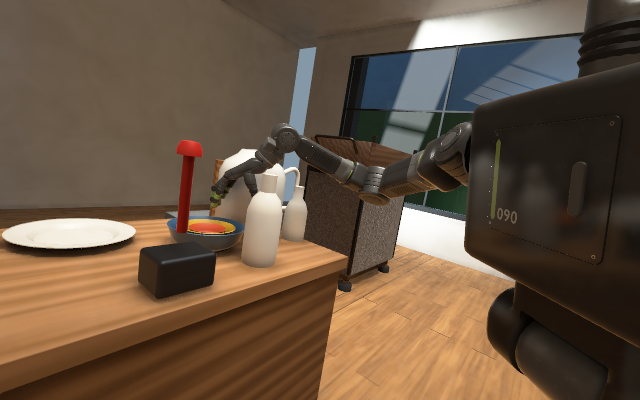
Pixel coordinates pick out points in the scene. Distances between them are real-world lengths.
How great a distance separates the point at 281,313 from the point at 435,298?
218.2 centimetres

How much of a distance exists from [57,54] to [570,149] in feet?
14.014

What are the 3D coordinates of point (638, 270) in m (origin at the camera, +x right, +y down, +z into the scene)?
(0.265, 0.059, 0.242)

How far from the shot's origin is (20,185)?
2.997 meters

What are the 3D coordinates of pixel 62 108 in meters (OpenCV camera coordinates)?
(-2.760, -0.981, 3.124)

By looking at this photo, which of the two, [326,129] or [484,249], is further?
[326,129]

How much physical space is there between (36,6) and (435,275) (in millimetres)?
4781

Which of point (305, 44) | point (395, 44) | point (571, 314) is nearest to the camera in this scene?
point (571, 314)

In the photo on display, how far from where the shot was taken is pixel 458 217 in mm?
3586

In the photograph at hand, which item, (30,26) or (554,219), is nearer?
(554,219)

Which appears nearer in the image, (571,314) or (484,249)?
(571,314)

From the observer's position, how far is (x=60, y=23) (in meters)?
2.978

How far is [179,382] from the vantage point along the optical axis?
19.05 inches

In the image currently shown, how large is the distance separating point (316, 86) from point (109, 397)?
5052 millimetres

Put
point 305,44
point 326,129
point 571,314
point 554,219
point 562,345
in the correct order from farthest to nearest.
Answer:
point 305,44, point 326,129, point 562,345, point 571,314, point 554,219

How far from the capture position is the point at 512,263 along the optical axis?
379mm

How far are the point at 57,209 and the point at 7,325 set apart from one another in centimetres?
381.5

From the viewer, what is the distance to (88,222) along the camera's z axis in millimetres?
711

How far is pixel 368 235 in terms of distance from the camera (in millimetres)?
2395

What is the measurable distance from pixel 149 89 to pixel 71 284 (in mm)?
4034

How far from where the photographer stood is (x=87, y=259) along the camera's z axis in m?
0.553

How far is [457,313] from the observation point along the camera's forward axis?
2256 millimetres

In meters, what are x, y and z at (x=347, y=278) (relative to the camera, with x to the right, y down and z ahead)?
(0.220, 0.627, 2.329)
